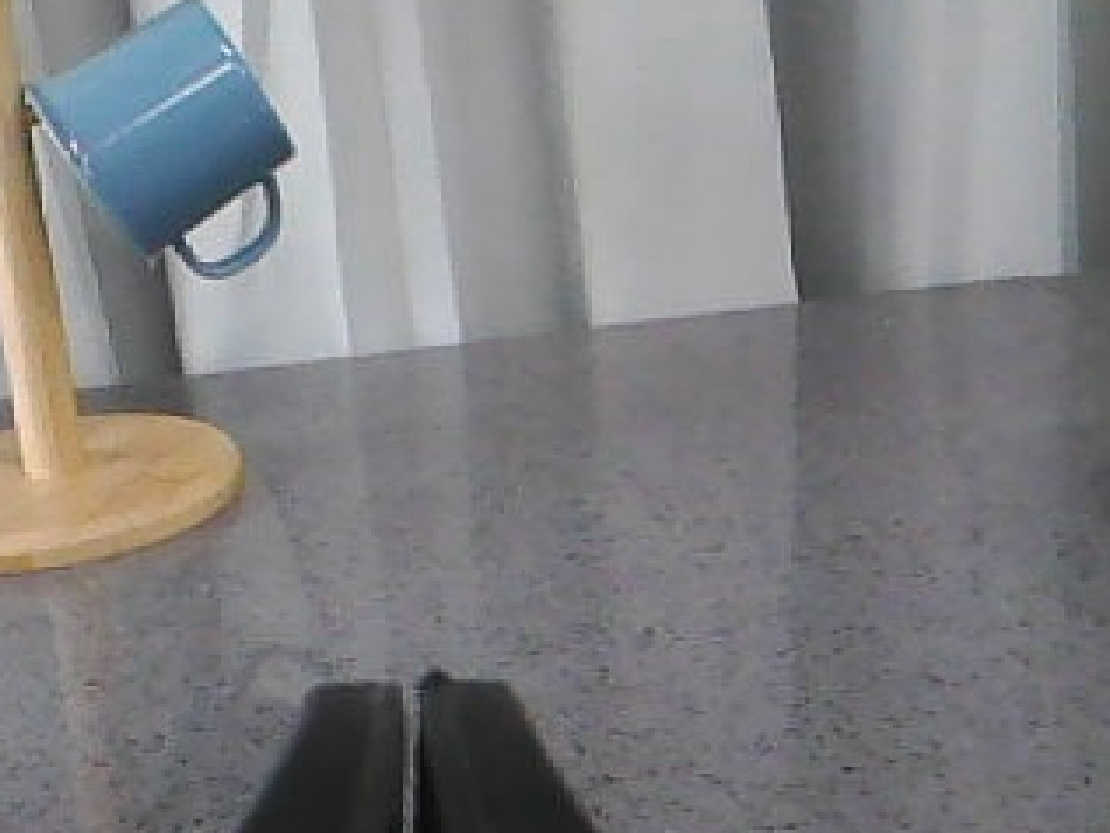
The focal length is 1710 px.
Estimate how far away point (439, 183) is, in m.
0.75
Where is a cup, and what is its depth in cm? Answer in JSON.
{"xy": [169, 131], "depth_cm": 56.4}
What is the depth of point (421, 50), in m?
0.73
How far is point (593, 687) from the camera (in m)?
0.44
